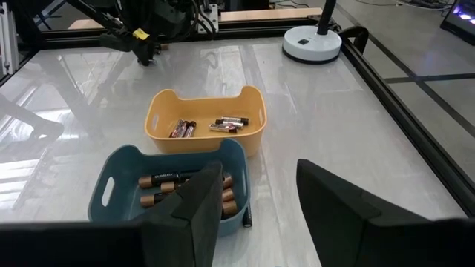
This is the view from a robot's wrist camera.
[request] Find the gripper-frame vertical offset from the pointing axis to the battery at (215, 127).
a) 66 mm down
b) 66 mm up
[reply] a
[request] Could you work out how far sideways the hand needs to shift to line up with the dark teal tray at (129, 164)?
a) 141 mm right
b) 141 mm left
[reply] b
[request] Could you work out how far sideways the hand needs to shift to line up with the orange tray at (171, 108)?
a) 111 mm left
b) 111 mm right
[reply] a
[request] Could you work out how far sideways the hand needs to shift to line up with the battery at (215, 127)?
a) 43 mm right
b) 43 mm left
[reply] b
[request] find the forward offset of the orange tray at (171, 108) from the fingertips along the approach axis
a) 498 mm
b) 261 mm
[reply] b
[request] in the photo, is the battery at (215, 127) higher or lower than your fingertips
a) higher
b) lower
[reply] a
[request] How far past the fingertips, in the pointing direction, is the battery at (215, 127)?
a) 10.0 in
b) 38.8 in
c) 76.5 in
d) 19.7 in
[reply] a
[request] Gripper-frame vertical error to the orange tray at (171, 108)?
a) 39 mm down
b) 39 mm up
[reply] a
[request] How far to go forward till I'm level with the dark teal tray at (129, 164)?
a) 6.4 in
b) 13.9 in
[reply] a
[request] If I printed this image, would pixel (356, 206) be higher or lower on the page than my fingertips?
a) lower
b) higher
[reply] a
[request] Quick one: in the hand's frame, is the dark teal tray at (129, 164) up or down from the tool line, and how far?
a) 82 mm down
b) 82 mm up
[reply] a
